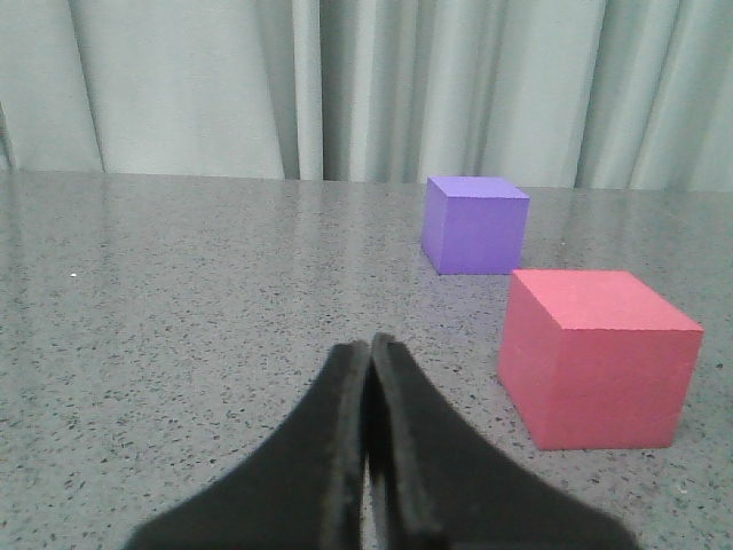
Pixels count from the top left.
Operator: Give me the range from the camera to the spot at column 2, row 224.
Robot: 46 centimetres
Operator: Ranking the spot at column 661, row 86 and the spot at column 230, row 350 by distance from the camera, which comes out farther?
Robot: the spot at column 661, row 86
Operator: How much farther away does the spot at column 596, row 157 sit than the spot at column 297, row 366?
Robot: 40 centimetres
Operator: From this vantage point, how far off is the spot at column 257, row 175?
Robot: 65 centimetres
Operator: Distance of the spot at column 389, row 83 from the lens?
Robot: 65 centimetres
